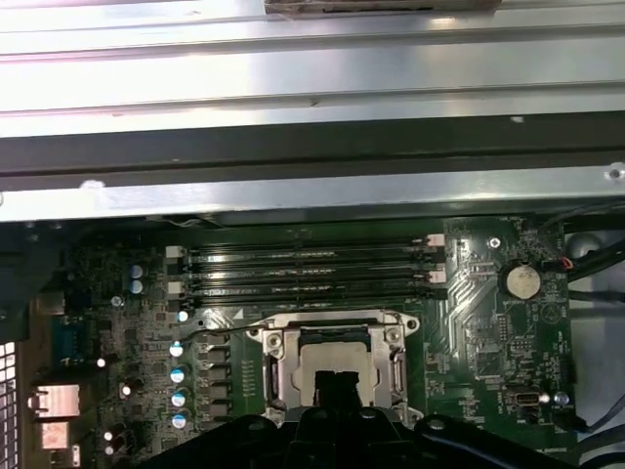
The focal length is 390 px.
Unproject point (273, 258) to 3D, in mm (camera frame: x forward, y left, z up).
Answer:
(232, 22, -12)

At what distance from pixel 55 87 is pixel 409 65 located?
242mm

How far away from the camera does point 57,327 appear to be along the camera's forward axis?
222mm

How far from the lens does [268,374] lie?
224 millimetres

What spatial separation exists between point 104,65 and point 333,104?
15.8 cm

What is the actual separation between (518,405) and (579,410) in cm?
5.0

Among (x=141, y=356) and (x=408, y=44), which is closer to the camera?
(x=141, y=356)

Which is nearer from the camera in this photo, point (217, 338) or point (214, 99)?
point (217, 338)

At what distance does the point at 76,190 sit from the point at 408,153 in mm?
73

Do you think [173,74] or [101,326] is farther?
[173,74]

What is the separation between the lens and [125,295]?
0.764 feet

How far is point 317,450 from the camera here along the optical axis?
9.2 cm

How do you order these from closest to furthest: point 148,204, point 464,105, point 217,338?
1. point 148,204
2. point 217,338
3. point 464,105

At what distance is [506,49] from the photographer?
0.260 m

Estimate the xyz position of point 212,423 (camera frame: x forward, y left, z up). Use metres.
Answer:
(0.227, 0.058, -0.109)

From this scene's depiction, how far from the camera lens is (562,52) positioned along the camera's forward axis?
0.846ft

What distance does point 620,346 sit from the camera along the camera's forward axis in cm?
24.3

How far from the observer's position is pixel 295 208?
86 millimetres

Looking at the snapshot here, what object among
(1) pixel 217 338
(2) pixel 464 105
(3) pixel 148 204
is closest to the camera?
(3) pixel 148 204

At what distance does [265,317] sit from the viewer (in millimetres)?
231

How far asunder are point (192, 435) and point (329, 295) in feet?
0.382

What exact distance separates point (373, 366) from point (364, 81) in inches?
7.27

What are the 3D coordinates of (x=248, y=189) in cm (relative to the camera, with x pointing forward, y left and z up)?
(8.5, 1.3, 1.1)
